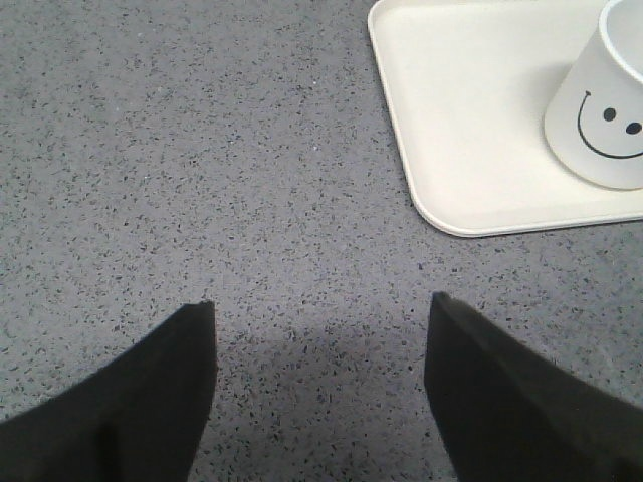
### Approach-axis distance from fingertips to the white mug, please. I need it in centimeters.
20.2 centimeters

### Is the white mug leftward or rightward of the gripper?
Right

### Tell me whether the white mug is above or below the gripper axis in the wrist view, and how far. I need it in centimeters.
Up by 2.9 centimeters

